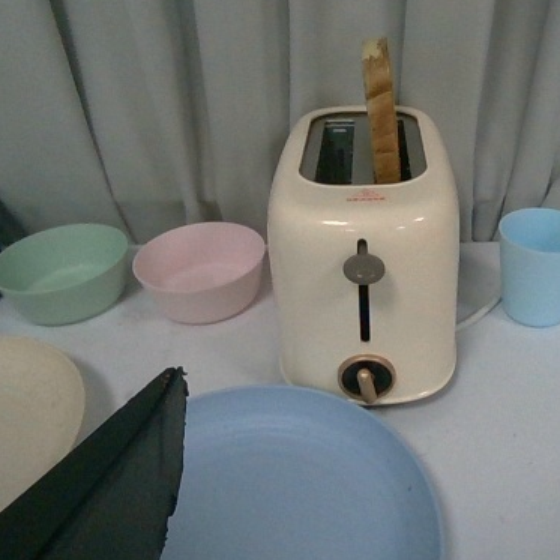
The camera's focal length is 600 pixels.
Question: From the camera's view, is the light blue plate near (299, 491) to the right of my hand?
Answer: No

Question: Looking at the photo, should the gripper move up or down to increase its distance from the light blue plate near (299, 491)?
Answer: Up

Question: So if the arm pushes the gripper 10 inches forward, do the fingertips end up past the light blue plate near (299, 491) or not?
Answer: Yes

